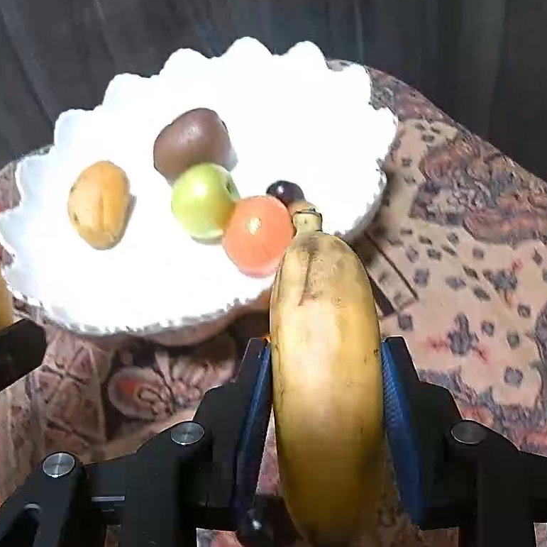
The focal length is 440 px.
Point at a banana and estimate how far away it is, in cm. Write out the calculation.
Pixel: (324, 318)
Edge pixels: (272, 383), (381, 378)
Apparent size = √((381 − 272)² + (383 − 378)²) = 109 px
True size ≈ 2.6 cm
Depth = focal length × true size ÷ apparent size = 440 × 2.6 ÷ 109 = 10.5 cm
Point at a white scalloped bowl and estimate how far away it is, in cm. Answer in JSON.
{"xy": [301, 119], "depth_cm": 34.1}
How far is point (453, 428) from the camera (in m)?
0.075
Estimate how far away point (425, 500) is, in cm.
6.2
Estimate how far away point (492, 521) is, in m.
0.052
